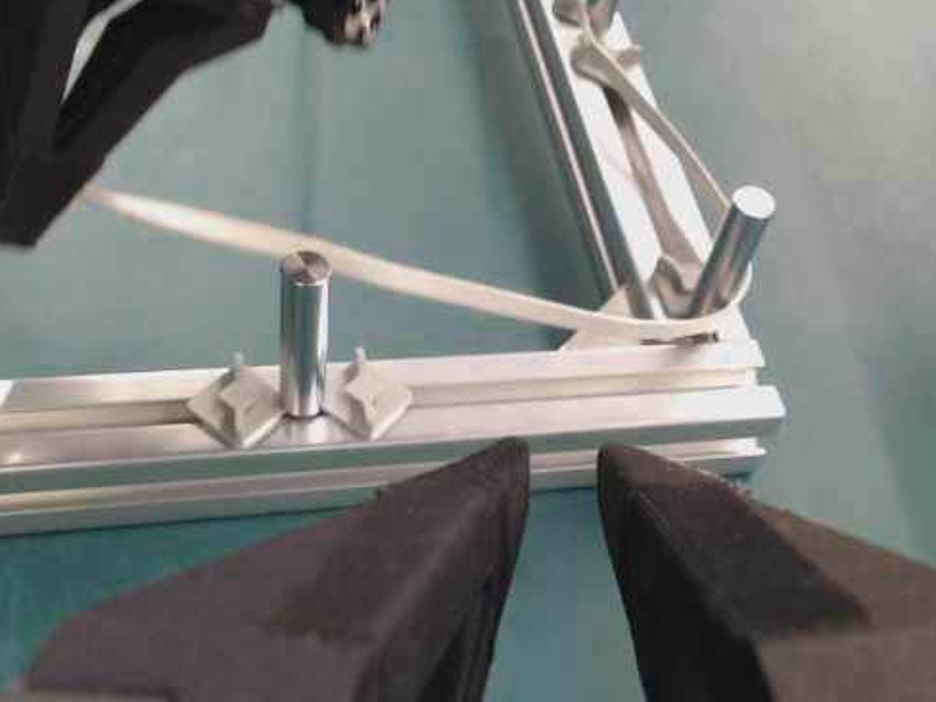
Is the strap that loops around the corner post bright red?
No, the strap is a pale, off-white colour.
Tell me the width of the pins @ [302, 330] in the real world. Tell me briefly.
Maybe 0.5 in.
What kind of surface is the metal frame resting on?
A plain teal-green surface.
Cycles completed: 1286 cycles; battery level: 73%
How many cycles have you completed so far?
1286 cycles
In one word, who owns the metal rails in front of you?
Unknown
